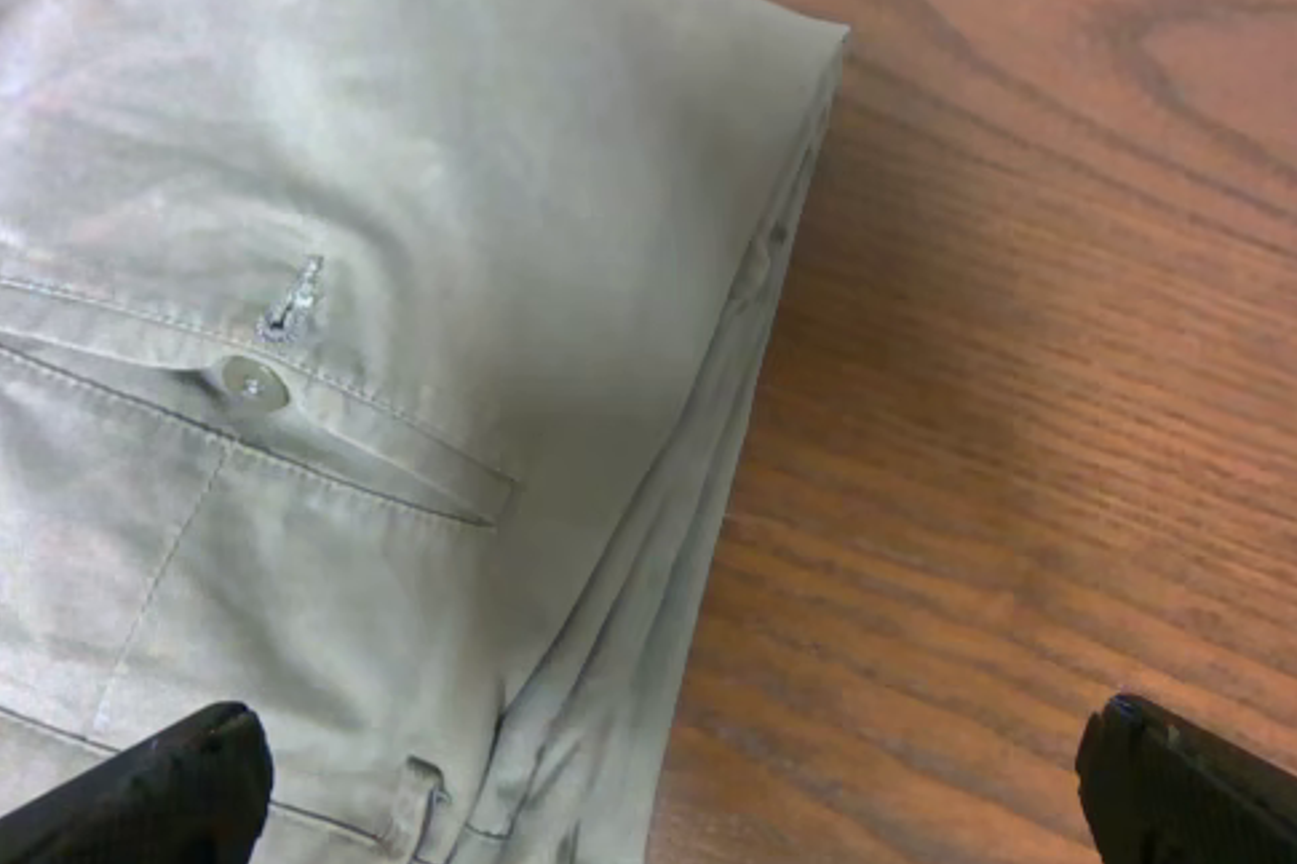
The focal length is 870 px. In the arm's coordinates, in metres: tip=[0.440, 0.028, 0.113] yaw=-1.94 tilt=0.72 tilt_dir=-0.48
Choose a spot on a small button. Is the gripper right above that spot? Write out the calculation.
Small button: pixel (252, 383)
Going straight down, the gripper lands at: (626, 707)
Gap right in the picture ≈ -0.087 m
Gap up in the picture ≈ 0.069 m
Picture right, in the arm's axes = (cos(yaw), sin(yaw)) = (cos(-1.94), sin(-1.94)) = (-0.361, -0.933)
Picture up, in the arm's axes = (-sin(yaw), cos(yaw)) = (0.933, -0.361)
Move = gap right × picture right + gap up × picture up = -0.087 × (-0.361, -0.933) + 0.069 × (0.933, -0.361) = (0.096, 0.056) m
Target = tip + move = (0.440, 0.028) + (0.096, 0.056) = (0.536, 0.084) m
Length of the move = √(0.096² + 0.056²) = 0.111 m
Lined up (within 0.02 m)? 0.111 ≥ 0.02, so no
